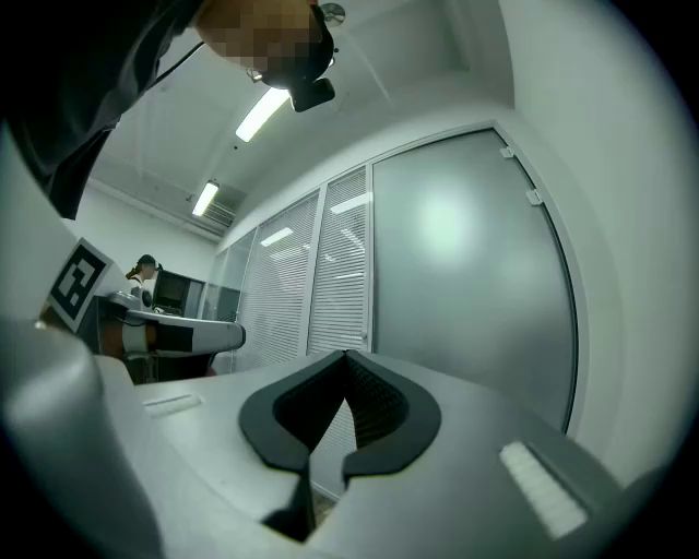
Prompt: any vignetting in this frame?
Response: Yes, dark corners.

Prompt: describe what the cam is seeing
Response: A fisheye view past a grey gripper with black jaws, showing a white room with a frosted panel, blinds, a person leaning in at the top with their face pixelated, and another person in a cap in the background.

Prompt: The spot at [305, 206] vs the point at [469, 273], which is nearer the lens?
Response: The point at [469, 273]

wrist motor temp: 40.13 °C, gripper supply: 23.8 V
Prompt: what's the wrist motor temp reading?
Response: The wrist motor temp is 40.13 °C.

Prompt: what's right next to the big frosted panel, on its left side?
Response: A narrow glass panel with horizontal blinds is just left of it.

